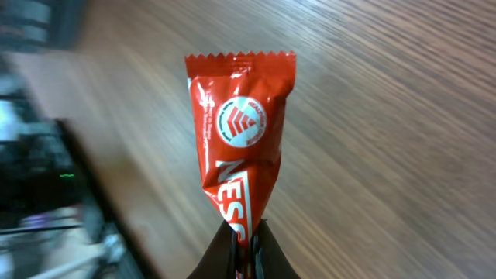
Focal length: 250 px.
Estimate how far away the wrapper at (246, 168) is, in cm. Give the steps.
True span ≈ 5.7 cm
Edges: (240, 52), (250, 239)
Span in the image = √((250 - 240)² + (239 - 52)²) = 187 px
Depth = focal length × true span / span in the image = 250 × 5.7 / 187 = 7.6 cm
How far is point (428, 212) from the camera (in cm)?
14.9
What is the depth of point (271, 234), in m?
0.079
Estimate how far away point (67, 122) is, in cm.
47.1
